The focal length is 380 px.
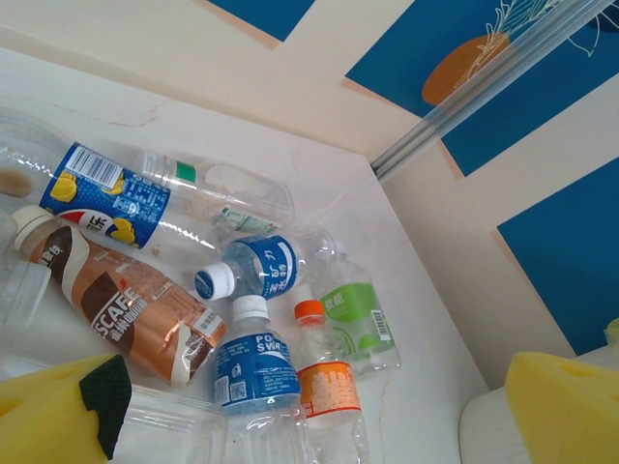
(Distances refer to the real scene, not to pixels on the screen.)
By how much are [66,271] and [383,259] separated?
0.45m

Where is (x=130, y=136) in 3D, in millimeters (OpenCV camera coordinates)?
(-188, -99, 394)

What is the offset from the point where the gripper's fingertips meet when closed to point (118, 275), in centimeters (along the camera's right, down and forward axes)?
(-13.0, -0.6, 16.0)

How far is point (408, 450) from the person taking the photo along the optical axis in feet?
1.36

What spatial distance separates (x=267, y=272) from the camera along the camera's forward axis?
33.6 centimetres

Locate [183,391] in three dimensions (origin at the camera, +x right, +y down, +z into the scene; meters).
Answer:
(-0.098, 0.123, 0.292)

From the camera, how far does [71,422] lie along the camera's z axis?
0.07 m

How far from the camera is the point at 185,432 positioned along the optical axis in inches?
10.89

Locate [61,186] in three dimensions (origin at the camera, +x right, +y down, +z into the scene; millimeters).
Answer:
(-174, -32, 264)

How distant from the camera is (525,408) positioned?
0.284 feet

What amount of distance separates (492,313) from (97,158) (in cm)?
66.1

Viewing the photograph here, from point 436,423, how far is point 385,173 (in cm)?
50.9

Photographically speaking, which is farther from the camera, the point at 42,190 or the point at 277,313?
the point at 277,313

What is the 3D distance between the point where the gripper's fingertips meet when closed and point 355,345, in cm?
31.2

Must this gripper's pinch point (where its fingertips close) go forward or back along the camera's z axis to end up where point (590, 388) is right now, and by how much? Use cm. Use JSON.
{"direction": "back", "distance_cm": 2.3}

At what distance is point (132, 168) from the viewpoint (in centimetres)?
33.4

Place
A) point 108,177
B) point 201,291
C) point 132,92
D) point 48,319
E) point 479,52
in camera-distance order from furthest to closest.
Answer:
point 479,52 > point 132,92 > point 201,291 > point 108,177 > point 48,319

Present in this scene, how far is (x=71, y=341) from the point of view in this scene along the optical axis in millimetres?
259

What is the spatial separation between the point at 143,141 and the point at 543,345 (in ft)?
2.19

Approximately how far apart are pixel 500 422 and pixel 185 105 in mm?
550

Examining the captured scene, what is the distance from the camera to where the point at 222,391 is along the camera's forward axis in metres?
0.28

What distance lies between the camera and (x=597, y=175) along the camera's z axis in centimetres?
58.4

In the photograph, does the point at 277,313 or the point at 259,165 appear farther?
the point at 259,165

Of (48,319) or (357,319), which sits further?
(357,319)

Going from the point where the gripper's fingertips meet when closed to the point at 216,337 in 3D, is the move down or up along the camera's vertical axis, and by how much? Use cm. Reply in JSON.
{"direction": "down", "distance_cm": 3.9}

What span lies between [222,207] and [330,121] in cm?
34.5

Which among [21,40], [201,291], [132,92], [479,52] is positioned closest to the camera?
[201,291]
